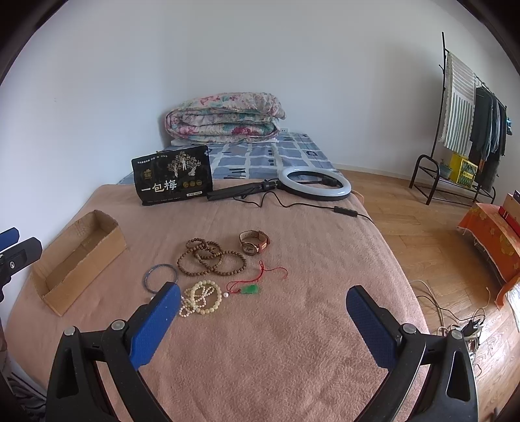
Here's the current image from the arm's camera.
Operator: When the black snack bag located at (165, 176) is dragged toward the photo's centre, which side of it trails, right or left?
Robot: left
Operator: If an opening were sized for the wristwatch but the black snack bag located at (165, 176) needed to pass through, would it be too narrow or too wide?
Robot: too narrow
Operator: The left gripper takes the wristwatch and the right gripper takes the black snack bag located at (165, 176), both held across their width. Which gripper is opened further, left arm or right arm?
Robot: right arm
